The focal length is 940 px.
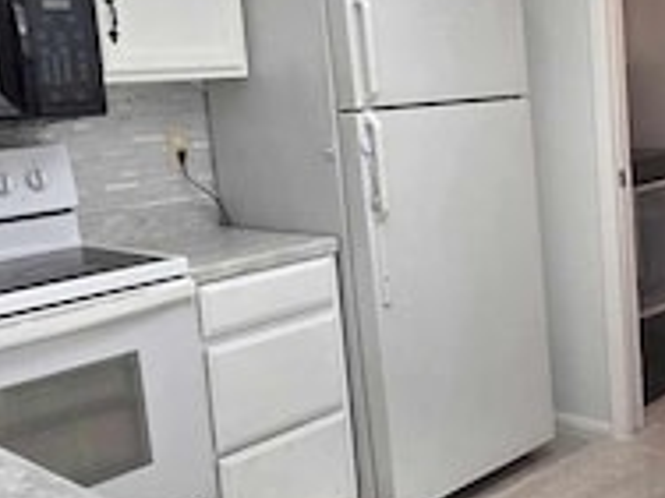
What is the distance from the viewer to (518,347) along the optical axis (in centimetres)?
289

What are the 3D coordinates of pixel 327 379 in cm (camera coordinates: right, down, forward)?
(1, 35, 262)

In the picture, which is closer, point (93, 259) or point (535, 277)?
point (93, 259)

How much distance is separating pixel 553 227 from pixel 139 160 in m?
1.31

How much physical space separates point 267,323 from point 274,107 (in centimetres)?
62

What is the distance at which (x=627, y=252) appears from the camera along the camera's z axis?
2925mm

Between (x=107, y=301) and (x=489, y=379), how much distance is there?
3.86ft

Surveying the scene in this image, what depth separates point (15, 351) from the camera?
2.10m

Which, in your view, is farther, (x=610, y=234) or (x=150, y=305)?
(x=610, y=234)

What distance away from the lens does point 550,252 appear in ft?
10.2

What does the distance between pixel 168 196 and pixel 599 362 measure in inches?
57.4

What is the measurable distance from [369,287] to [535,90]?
38.5 inches

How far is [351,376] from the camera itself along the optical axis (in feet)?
8.84

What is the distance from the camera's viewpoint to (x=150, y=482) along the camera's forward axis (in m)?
2.30

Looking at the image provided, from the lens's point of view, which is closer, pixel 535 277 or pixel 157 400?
pixel 157 400

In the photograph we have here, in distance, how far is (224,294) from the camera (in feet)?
7.88

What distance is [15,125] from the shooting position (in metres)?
2.47

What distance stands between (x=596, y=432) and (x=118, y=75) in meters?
1.87

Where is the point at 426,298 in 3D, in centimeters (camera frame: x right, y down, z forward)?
(28, 14, 265)

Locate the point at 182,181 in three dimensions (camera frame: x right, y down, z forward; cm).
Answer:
(-41, -21, 292)

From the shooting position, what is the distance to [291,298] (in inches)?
99.3
